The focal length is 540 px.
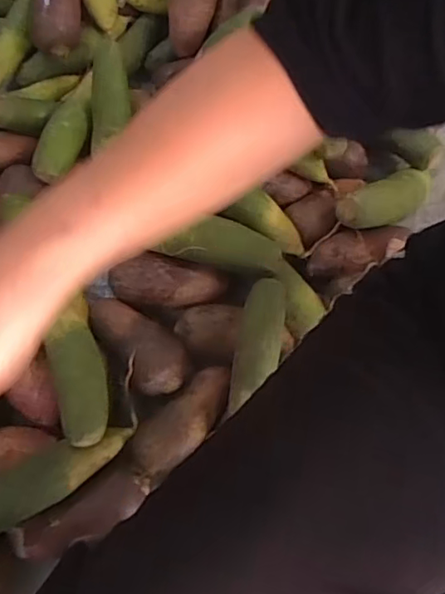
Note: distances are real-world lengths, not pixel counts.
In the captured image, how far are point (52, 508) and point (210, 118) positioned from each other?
47.7 centimetres

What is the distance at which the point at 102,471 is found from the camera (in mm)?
608

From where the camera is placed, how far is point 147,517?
332mm

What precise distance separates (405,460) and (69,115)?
0.58m

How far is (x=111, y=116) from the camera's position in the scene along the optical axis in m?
0.70

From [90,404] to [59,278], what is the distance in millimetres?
391

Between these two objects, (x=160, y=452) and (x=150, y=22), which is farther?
(x=150, y=22)

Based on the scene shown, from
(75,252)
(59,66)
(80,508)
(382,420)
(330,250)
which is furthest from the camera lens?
(59,66)

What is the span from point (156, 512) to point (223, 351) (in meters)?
0.35

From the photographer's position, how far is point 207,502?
33.8cm

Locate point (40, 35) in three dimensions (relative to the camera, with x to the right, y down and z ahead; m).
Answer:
(-0.268, -0.384, 0.737)

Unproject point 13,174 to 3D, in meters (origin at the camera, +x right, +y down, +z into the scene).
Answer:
(-0.288, -0.168, 0.713)

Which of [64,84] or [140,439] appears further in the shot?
[64,84]

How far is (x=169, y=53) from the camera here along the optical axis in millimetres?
801

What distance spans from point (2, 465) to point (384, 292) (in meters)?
0.42

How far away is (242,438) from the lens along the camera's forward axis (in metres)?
0.37

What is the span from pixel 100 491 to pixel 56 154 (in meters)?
0.42

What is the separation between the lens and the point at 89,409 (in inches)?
23.30

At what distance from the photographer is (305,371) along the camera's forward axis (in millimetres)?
387

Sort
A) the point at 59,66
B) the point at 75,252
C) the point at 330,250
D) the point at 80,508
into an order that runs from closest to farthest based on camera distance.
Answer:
1. the point at 75,252
2. the point at 80,508
3. the point at 330,250
4. the point at 59,66

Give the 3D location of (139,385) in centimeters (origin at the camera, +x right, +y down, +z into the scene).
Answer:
(-9.7, 10.0, 64.2)

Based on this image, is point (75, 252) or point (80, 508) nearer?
point (75, 252)

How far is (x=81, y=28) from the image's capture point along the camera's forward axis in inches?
30.39
